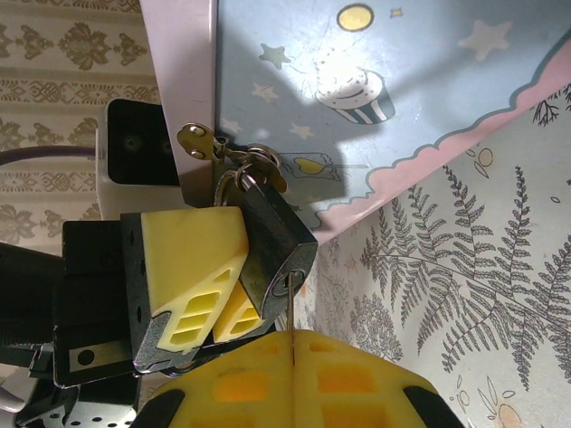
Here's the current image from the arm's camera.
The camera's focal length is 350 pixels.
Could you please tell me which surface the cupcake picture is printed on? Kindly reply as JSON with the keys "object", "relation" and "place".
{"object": "cupcake picture", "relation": "on", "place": "light blue surface with a pink scalloped border"}
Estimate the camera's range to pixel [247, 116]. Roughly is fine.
About 9 centimeters
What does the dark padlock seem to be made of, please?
It seems to be made of metal.
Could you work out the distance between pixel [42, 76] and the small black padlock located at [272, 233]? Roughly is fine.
About 62 centimeters
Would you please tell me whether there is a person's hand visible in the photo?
No, there isn't.
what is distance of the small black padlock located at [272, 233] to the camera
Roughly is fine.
About 10 centimeters
